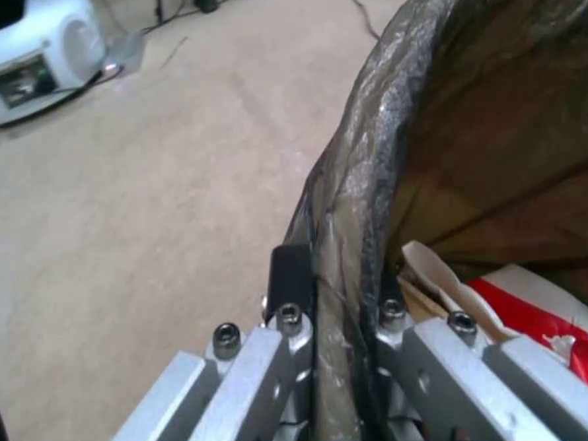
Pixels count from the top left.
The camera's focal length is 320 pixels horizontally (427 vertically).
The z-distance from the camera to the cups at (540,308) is 21cm.
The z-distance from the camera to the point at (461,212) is 22cm.
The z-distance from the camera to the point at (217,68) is 122cm.
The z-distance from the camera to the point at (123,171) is 96cm.
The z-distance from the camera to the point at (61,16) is 117cm.
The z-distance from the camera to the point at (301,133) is 93cm.
